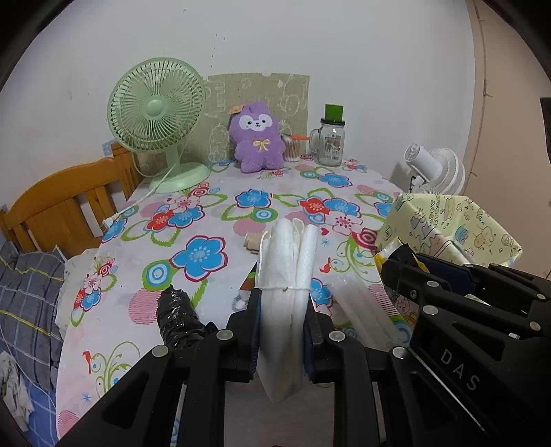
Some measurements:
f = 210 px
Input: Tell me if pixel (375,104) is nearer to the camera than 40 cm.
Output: No.
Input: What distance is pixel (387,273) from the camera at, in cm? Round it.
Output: 13
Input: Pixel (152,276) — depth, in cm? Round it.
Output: 25
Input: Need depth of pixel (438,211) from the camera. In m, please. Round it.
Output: 0.26
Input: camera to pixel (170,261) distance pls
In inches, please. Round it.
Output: 11
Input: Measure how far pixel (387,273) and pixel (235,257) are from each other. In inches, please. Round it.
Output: 8
